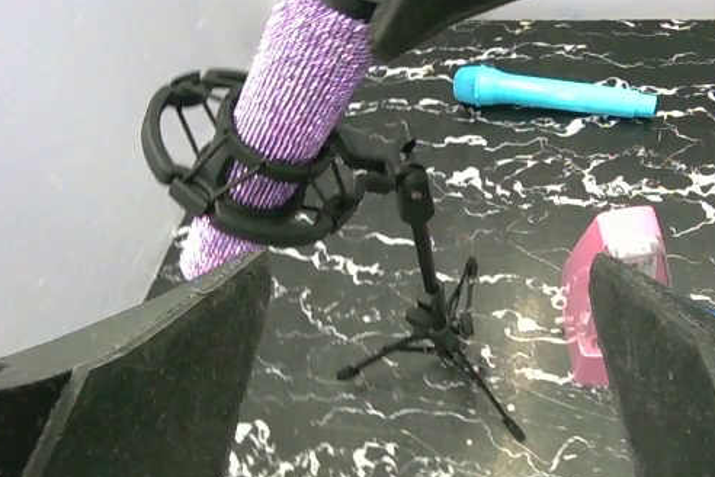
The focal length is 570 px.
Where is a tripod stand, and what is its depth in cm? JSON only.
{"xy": [438, 323], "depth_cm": 47.4}
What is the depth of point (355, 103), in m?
0.763
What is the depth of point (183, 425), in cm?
10.0
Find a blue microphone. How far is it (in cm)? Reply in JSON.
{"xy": [480, 85], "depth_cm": 68.0}
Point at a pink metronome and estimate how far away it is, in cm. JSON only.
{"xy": [625, 233], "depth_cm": 37.7}
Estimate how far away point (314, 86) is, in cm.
21.4
